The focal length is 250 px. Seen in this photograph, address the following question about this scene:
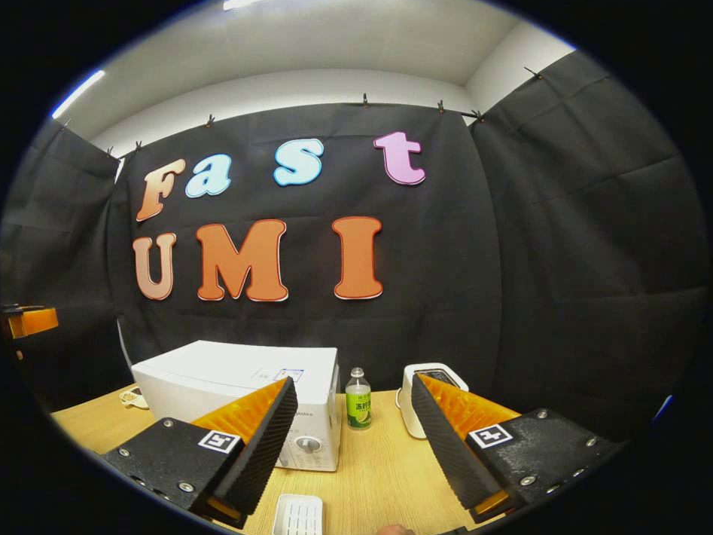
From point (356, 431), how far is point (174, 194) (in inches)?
46.35

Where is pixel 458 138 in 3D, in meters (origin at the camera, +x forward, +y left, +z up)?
(0.868, -0.462, 0.661)

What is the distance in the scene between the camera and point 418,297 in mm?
806

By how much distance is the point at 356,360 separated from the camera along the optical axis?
0.78 metres

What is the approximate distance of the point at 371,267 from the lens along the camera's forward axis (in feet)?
2.64

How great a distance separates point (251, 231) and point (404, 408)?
2.635ft

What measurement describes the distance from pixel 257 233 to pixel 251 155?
1.270ft

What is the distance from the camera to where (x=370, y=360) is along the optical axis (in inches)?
30.80

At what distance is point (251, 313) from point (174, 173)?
0.81 meters

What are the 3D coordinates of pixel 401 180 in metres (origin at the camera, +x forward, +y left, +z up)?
(0.832, -0.170, 0.367)

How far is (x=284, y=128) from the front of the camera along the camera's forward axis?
0.82 meters

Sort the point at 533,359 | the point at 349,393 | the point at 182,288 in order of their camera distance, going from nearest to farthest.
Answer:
1. the point at 349,393
2. the point at 533,359
3. the point at 182,288

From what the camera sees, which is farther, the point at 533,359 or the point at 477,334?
the point at 477,334

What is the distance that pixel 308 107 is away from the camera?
0.84 m

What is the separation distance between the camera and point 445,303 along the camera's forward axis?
0.81 meters

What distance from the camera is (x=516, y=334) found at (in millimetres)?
718

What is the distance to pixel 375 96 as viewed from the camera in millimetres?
937

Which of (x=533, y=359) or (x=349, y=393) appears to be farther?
(x=533, y=359)

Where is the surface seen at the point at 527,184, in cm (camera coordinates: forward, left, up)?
(67.9, -63.9, 35.4)

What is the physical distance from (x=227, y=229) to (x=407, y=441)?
3.082ft

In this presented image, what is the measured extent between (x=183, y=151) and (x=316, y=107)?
26.15 inches

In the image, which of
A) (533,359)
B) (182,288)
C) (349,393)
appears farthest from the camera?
(182,288)
